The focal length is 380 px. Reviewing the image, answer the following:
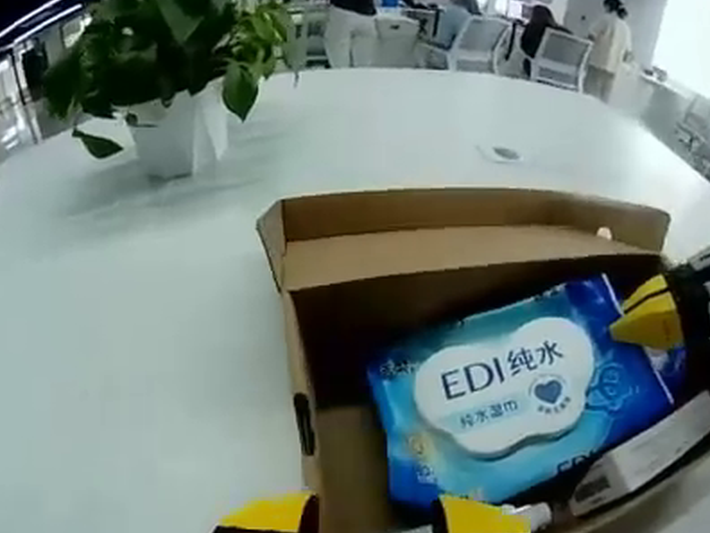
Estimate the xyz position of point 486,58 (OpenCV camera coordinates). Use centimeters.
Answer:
(90.3, -153.4, 231.1)

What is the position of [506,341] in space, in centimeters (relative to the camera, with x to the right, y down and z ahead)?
(9.0, 4.3, 20.8)

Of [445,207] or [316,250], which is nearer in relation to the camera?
[316,250]

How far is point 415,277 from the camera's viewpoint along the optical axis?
0.684 feet

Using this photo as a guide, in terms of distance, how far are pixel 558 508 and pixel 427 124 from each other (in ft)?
1.958

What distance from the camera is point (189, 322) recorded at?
0.979 feet

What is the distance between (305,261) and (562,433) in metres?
0.192

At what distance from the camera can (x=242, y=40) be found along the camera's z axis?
16.17 inches

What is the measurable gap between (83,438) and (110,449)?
0.032 metres

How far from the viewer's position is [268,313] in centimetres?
30.5

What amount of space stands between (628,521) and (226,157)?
2.049ft

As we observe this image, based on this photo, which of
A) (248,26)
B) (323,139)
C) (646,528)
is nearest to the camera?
(646,528)

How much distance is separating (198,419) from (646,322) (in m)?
0.292

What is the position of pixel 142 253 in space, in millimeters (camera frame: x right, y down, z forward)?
(-233, -21, 370)

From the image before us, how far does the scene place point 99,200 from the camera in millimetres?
471

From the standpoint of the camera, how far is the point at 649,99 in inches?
120.34

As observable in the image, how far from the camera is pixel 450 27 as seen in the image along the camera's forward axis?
2.258 meters

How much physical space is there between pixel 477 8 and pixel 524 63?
79.2cm

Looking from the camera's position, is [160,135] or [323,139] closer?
[160,135]

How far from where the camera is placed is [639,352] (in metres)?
0.173

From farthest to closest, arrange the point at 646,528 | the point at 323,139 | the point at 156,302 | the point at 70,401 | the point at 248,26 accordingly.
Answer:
the point at 323,139, the point at 248,26, the point at 156,302, the point at 70,401, the point at 646,528

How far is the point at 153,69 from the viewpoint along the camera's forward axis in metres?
0.336

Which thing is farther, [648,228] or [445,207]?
[445,207]
